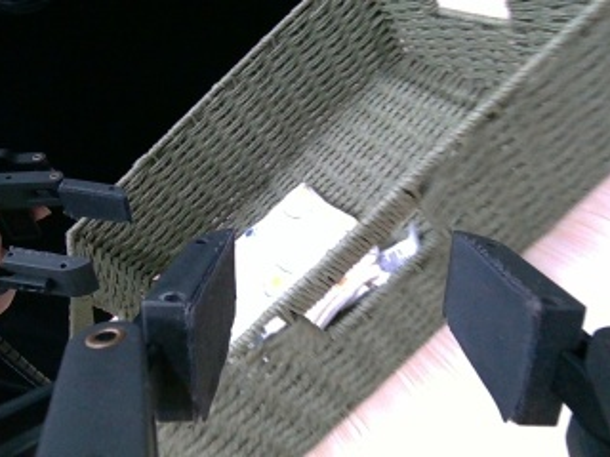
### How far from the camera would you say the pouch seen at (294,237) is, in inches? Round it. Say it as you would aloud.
Fifteen inches.

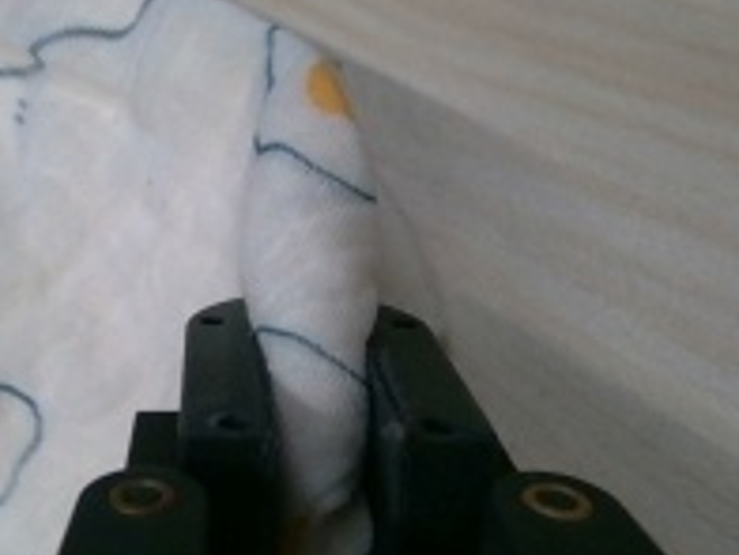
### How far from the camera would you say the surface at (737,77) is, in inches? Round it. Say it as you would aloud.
Five inches.

